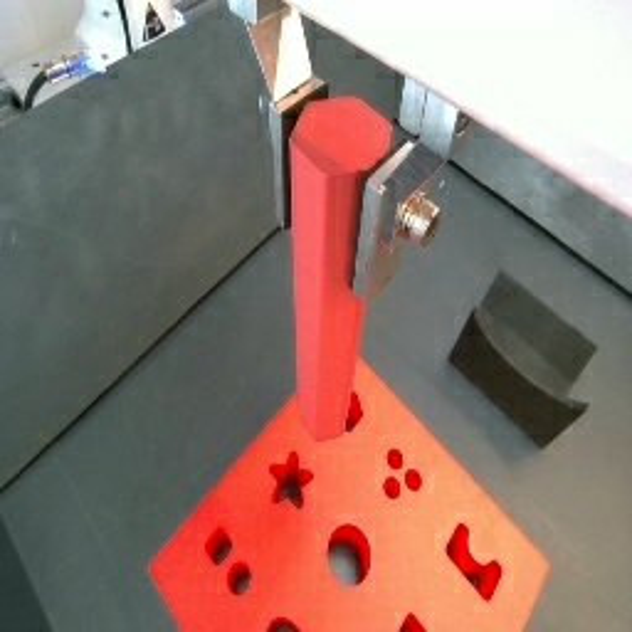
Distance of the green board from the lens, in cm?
No green board visible.

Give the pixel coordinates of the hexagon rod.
(329, 272)

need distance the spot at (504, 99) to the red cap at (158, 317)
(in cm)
No red cap in view.

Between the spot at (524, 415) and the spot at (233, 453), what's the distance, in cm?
30.5 centimeters.

